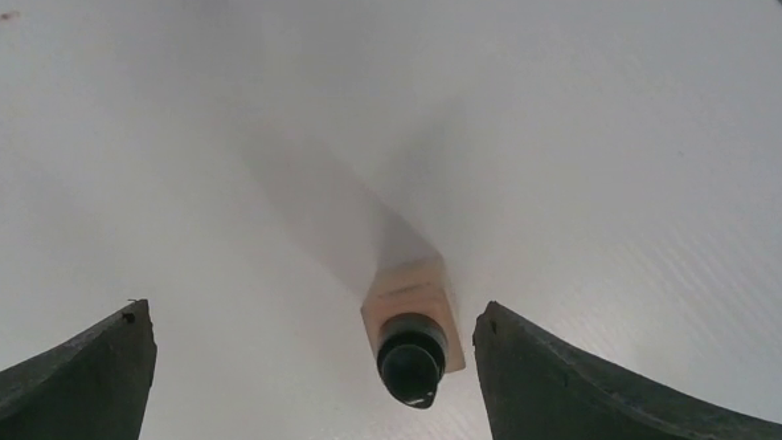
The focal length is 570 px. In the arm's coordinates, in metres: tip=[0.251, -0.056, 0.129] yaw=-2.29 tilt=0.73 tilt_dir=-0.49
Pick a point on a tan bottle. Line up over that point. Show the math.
Tan bottle: at (408, 305)
Spot straight below the gripper: (369, 233)
Gap right in the picture: about 0.022 m
Gap up in the picture: about -0.014 m
Picture right, in the arm's axes = (cos(yaw), sin(yaw)) = (cos(-2.29), sin(-2.29)) = (-0.659, -0.752)
Picture up, in the arm's axes = (-sin(yaw), cos(yaw)) = (0.752, -0.659)
Move = gap right * picture right + gap up * picture up = 0.022 * (-0.659, -0.752) + (-0.014) * (0.752, -0.659) = (-0.025, -0.007) m
New position = tip + move = (0.251, -0.056) + (-0.025, -0.007) = (0.226, -0.063) m
Length of the move = sqrt((-0.025)^2 + (-0.007)^2) = 0.026 m
Lined up before moving (within 0.02 m)? 0.026 >= 0.02, so no
